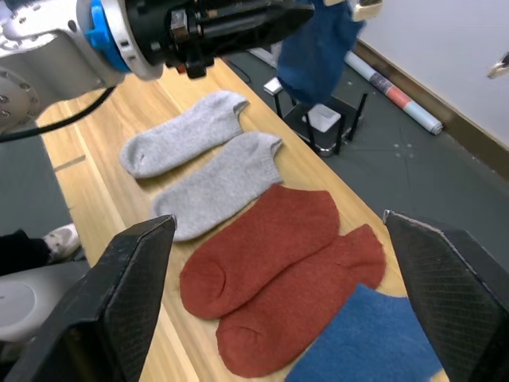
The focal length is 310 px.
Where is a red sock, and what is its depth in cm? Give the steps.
Position in the image: (290, 223)
Endpoints: (182, 298), (329, 194)
Span in the image = √((329 − 182)² + (298 − 194)²) = 180 px
Physical span ≈ 19.0 cm
Depth = focal length × physical span / span in the image = 310 × 19.0 / 180 = 32.7 cm
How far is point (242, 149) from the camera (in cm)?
38.8
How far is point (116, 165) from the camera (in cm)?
41.5
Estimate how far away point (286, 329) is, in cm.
28.8
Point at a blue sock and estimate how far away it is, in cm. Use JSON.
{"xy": [375, 341], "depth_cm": 27.5}
